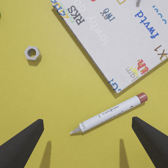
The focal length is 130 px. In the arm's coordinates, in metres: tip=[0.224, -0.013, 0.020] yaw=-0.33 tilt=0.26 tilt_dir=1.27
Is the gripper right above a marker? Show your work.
Marker: pixel (110, 113)
Going straight down, the gripper lands at: (87, 115)
Error right in the picture ≈ 0.027 m
Error up in the picture ≈ 0.003 m
Picture right, in the arm's axes = (cos(yaw), sin(yaw)) = (cos(-0.33), sin(-0.33)) = (0.946, -0.324)
Picture up, in the arm's axes = (-sin(yaw), cos(yaw)) = (0.324, 0.946)
Move = error right × picture right + error up × picture up = 0.027 × (0.946, -0.324) + 0.003 × (0.324, 0.946) = (0.027, -0.006) m
Goal = tip + move = (0.224, -0.013) + (0.027, -0.006) = (0.251, -0.019) m
Length of the move = √(0.027² + (-0.006)²) = 0.028 m
Lined up (within 0.02 m)? 0.028 ≥ 0.02, so no
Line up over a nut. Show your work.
Nut: pixel (29, 51)
Going straight down, the gripper lands at: (87, 115)
Error right in the picture ≈ -0.068 m
Error up in the picture ≈ 0.079 m
Picture right, in the arm's axes = (cos(yaw), sin(yaw)) = (cos(-0.33), sin(-0.33)) = (0.946, -0.324)
Picture up, in the arm's axes = (-sin(yaw), cos(yaw)) = (0.324, 0.946)
Move = error right × picture right + error up × picture up = -0.068 × (0.946, -0.324) + 0.079 × (0.324, 0.946) = (-0.039, 0.097) m
Goal = tip + move = (0.224, -0.013) + (-0.039, 0.097) = (0.185, 0.084) m
Length of the move = √((-0.039)² + 0.097²) = 0.105 m
Lined up to begin with (within 0.02 m)? 0.105 ≥ 0.02, so no
